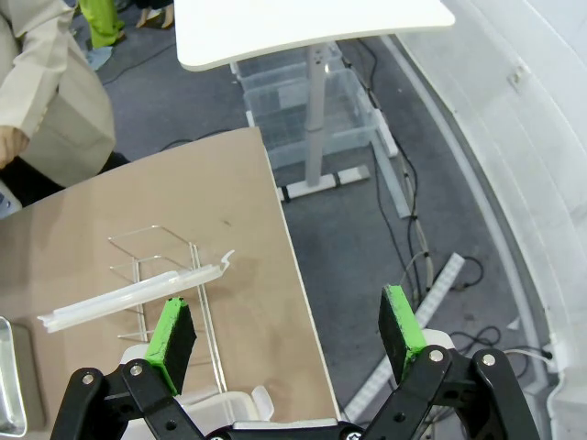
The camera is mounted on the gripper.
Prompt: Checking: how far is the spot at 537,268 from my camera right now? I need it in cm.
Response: Seen from the camera, the spot at 537,268 lies at a depth of 113.6 cm.

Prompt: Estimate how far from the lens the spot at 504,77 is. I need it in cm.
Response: Looking through the camera, the spot at 504,77 is about 102.1 cm away.

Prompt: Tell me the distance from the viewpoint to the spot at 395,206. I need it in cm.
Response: The distance from the camera to the spot at 395,206 is 139.1 cm.

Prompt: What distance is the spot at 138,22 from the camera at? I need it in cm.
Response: The spot at 138,22 appears at a camera distance of 192.8 cm.

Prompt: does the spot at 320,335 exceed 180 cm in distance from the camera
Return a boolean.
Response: False

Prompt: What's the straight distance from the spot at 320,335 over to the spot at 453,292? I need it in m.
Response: Measured point to point, the spot at 320,335 and the spot at 453,292 are 0.579 m apart.

